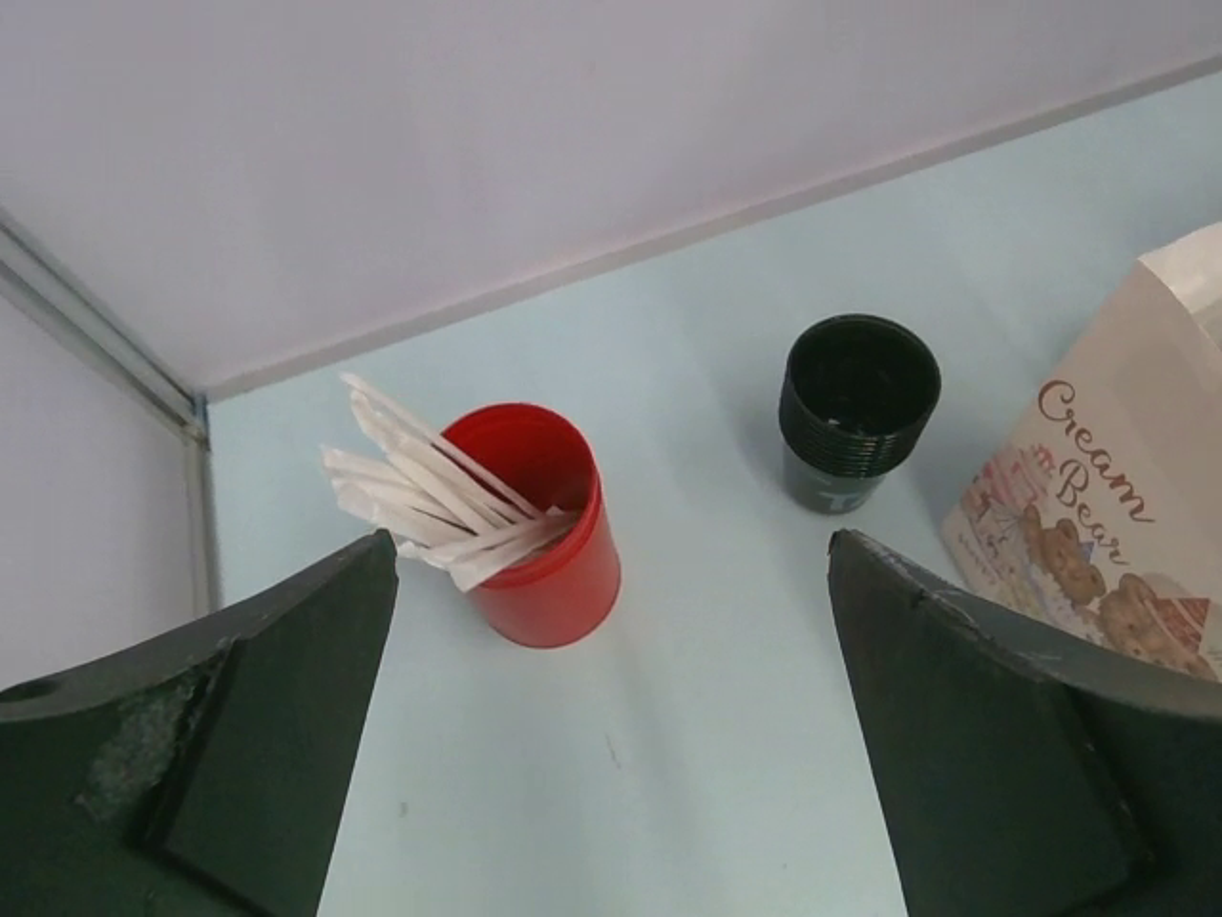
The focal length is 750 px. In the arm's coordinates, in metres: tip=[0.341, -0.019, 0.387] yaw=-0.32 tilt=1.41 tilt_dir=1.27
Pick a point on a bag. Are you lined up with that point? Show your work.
Bag: pixel (1089, 526)
Spot straight below the gripper: (686, 788)
Gap right in the image ≈ 0.212 m
Gap up in the image ≈ 0.099 m
Image right, in the arm's axes = (cos(yaw), sin(yaw)) = (cos(-0.32), sin(-0.32)) = (0.949, -0.315)
Image up, in the arm's axes = (-sin(yaw), cos(yaw)) = (0.315, 0.949)
Move = gap right × image right + gap up × image up = 0.212 × (0.949, -0.315) + 0.099 × (0.315, 0.949) = (0.232, 0.027) m
New position = tip + move = (0.341, -0.019) + (0.232, 0.027) = (0.573, 0.008) m
Distance to move = √(0.232² + 0.027²) = 0.234 m
Lined up (within 0.02 m)? 0.234 ≥ 0.02, so no
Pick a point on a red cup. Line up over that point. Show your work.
Red cup: pixel (548, 600)
Spot straight below the gripper: (686, 788)
Gap right in the image ≈ -0.071 m
Gap up in the image ≈ 0.091 m
Image right, in the arm's axes = (cos(yaw), sin(yaw)) = (cos(-0.32), sin(-0.32)) = (0.949, -0.315)
Image up, in the arm's axes = (-sin(yaw), cos(yaw)) = (0.315, 0.949)
Move = gap right × image right + gap up × image up = -0.071 × (0.949, -0.315) + 0.091 × (0.315, 0.949) = (-0.039, 0.109) m
New position = tip + move = (0.341, -0.019) + (-0.039, 0.109) = (0.302, 0.090) m
Distance to move = √((-0.039)² + 0.109²) = 0.116 m
Lined up before moving (within 0.02 m)? 0.116 ≥ 0.02, so no
